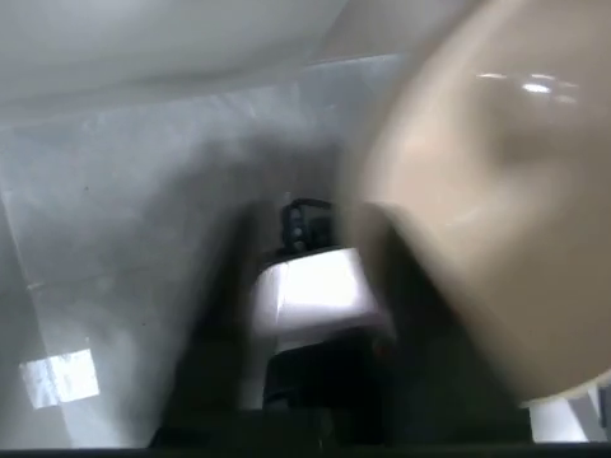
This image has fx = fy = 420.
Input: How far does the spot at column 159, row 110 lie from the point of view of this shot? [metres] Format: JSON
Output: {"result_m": 0.582}
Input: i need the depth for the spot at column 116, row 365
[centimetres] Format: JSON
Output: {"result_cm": 64.3}
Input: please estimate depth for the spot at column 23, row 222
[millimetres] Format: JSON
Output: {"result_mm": 576}
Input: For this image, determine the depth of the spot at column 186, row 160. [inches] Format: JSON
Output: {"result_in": 23.7}
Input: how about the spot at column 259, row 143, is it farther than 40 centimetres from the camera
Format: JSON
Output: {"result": true}
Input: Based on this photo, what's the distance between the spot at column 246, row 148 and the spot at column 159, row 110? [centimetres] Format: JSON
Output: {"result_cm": 13.4}
